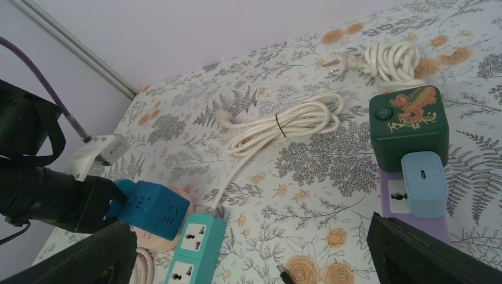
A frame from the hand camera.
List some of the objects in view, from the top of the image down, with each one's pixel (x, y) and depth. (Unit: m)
1. white coiled power cord: [395, 64], 0.321 m
2. white coiled power cord: [318, 113], 0.345 m
3. dark green box: [402, 123], 0.212 m
4. purple power strip: [437, 228], 0.211 m
5. pink power strip: [151, 242], 0.366 m
6. teal power strip: [196, 254], 0.315 m

